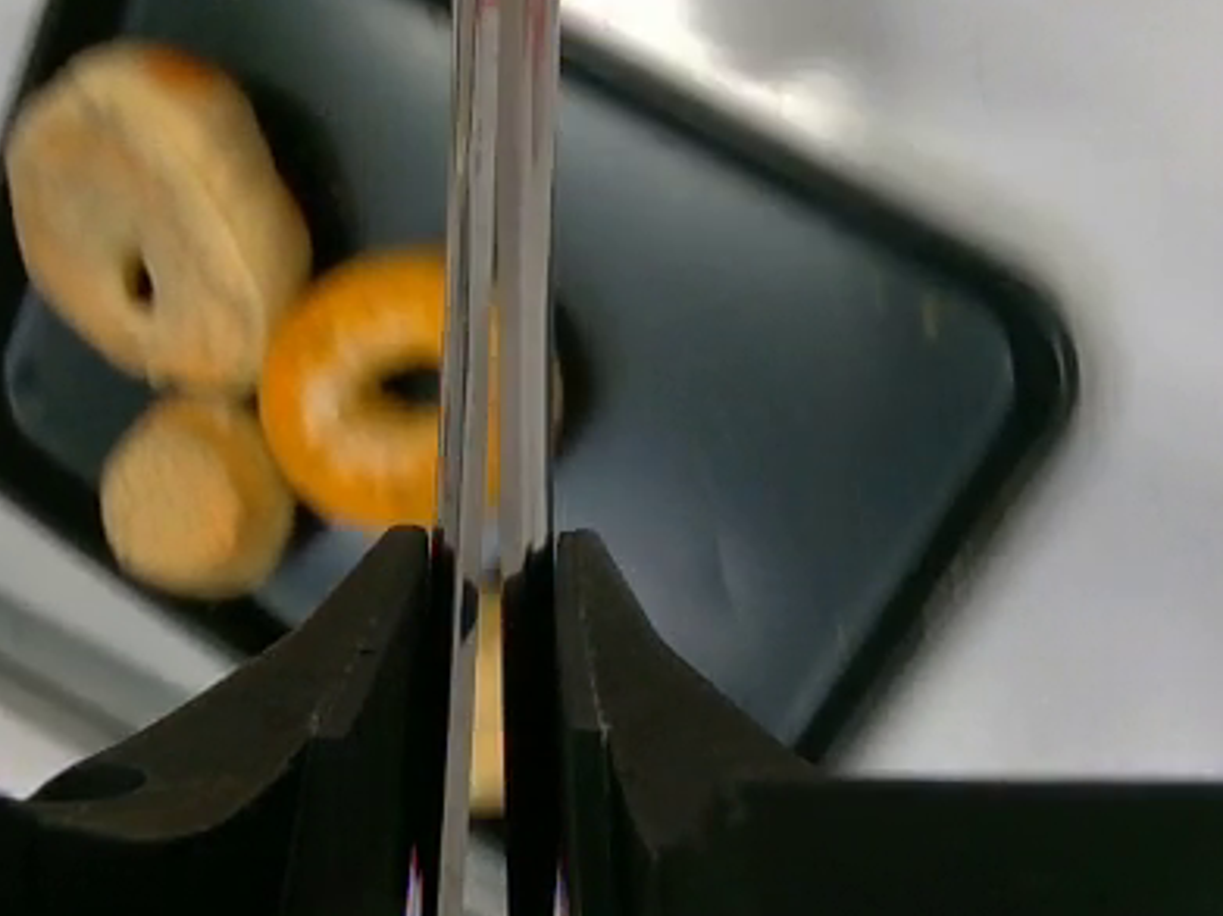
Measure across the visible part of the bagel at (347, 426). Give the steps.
Real size: about 8.0 cm
Endpoints: (343, 519), (356, 260)
Apparent size = sqrt((356 - 343)^2 + (519 - 260)^2) = 259 px
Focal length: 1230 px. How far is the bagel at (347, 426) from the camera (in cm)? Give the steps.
Distance from the camera = focal length * real size / apparent size = 1230 * 8.0 / 259 = 38.0 cm
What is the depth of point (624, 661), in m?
0.100
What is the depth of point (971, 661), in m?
0.353
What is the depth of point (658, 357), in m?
0.372
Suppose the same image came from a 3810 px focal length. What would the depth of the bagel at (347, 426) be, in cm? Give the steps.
Distance from the camera = focal length * real size / apparent size = 3810 * 8.0 / 259 = 117.7 cm
